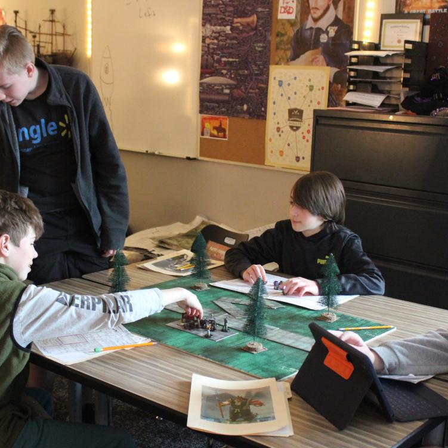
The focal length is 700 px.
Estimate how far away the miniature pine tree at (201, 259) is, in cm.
253.1
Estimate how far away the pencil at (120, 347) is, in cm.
185.5
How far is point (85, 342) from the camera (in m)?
1.879
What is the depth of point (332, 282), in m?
2.133
